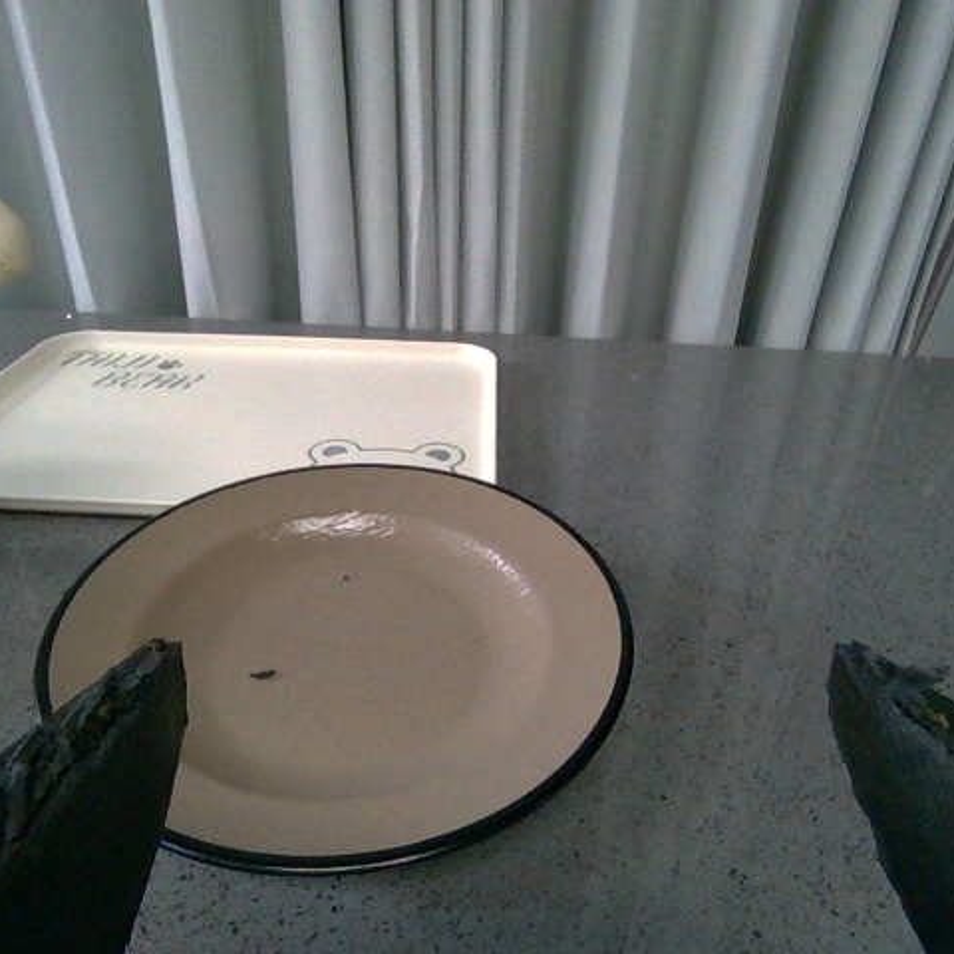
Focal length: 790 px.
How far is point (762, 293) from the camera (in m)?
0.70
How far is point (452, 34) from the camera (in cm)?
59.7
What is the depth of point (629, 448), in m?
0.53
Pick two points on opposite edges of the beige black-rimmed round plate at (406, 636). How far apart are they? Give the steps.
True size ≈ 21.1 cm
Edges: (36, 686), (631, 651)
Size in pixels = √((631 - 36)² + (686 - 651)²) = 596 px
